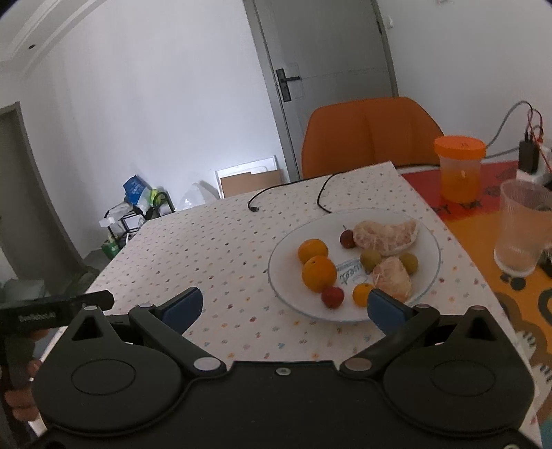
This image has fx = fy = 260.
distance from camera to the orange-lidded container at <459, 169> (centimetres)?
About 36.2 cm.
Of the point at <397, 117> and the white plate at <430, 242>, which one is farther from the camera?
The point at <397, 117>.
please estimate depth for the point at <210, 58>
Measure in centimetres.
About 144.4 cm.
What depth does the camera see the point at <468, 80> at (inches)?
About 28.1 in.
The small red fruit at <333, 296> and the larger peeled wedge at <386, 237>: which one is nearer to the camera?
The small red fruit.
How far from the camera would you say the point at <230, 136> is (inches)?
About 68.4 in.
